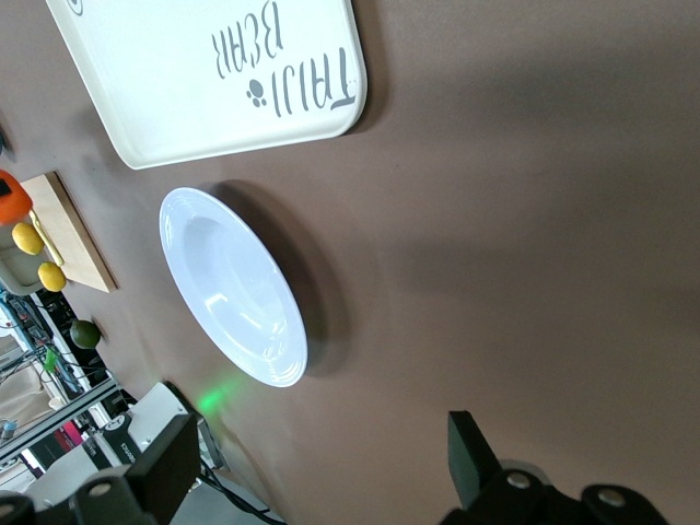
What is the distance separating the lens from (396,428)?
38.8cm

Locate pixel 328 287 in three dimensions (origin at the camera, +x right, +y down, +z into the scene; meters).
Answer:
(-0.020, 0.019, 0.357)

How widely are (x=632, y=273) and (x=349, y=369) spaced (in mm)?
257

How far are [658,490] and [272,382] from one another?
0.319 metres

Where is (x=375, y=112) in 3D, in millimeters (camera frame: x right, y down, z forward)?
(14, -89, 248)

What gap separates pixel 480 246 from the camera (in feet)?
0.797

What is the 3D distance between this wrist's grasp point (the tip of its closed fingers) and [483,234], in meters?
0.136

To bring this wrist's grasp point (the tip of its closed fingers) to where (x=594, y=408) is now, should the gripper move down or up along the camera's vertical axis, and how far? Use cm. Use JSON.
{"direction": "down", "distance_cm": 2.3}

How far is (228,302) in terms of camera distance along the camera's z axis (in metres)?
0.472

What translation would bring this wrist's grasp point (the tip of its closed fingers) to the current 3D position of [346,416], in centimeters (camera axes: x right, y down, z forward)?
(0.4, 9.9, 27.7)

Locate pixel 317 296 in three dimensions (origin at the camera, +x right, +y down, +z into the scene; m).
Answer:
(-0.031, 0.029, 0.375)

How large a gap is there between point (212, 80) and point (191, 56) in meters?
0.027

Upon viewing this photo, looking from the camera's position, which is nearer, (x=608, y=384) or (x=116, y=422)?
(x=608, y=384)

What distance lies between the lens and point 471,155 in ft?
0.725

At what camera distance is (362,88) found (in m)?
0.239

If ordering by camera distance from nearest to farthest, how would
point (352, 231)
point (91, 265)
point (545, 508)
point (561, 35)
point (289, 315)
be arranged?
point (545, 508), point (561, 35), point (352, 231), point (289, 315), point (91, 265)

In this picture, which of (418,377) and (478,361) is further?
(418,377)

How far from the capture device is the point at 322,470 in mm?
553

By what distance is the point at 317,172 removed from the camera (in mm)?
303

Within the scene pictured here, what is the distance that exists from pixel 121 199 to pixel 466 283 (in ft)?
1.689

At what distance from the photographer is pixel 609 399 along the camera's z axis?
0.762 feet

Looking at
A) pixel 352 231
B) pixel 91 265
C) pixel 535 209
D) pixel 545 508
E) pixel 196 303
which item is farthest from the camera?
pixel 91 265

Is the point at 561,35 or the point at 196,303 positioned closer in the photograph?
the point at 561,35

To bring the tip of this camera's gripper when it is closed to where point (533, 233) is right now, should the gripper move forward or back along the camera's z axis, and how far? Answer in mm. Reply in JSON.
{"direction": "forward", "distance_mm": 54}

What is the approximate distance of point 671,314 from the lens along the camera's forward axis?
0.192 metres

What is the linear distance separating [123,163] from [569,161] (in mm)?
515

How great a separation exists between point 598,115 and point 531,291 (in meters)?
0.097
